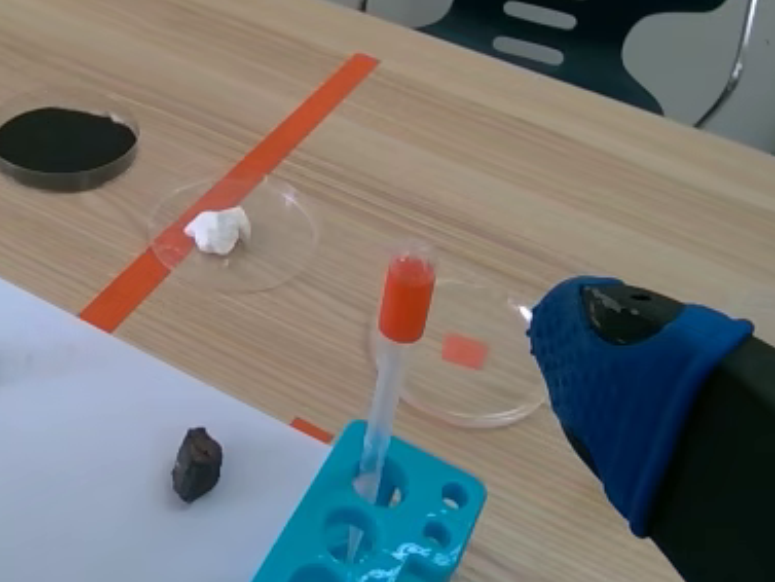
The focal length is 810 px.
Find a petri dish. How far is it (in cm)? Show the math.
Pixel: (280, 247)
Edge pixels: (151, 239), (317, 231)
Apparent size = sqrt((317 - 151)^2 + (239 - 231)^2) = 166 px
Real size: about 9.1 cm
Distance = focal length * real size / apparent size = 810 * 9.1 / 166 = 44.4 cm
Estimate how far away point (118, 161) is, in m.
0.465
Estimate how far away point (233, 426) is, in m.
0.351
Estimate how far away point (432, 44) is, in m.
0.623
